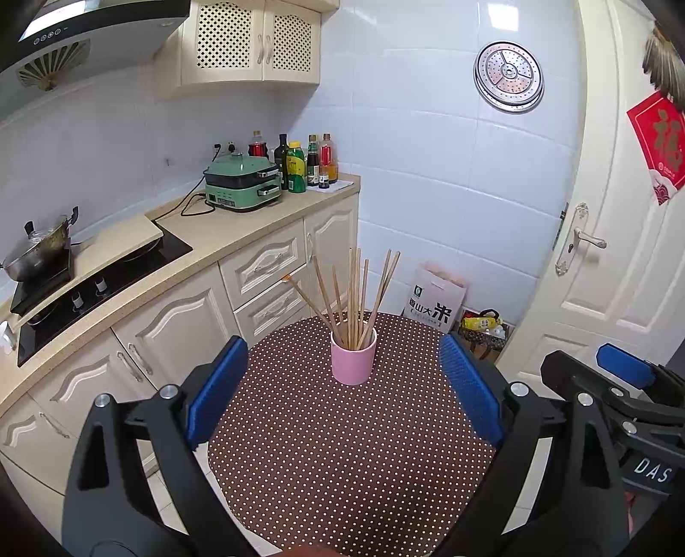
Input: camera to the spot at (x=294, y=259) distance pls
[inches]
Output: 40.4
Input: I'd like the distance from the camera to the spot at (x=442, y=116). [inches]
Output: 34.0
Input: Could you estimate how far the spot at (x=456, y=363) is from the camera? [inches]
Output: 3.6
